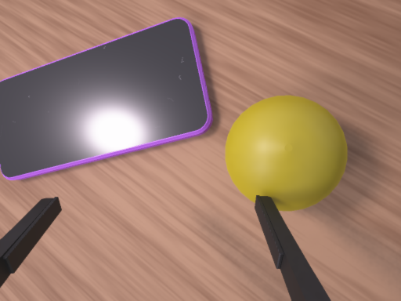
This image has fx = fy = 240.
Less than 22 centimetres from the camera: is that where the spot at pixel (118, 300) is? Return a boolean. -> True
How far away from the viewer does the phone at (104, 101) sit? Round it. -> 16 centimetres
Quick one: depth of the ball at (286, 152)? Round it. -> 9 centimetres
Is the spot at pixel (58, 253) more distant from the camera than 8 centimetres? Return a boolean. -> True
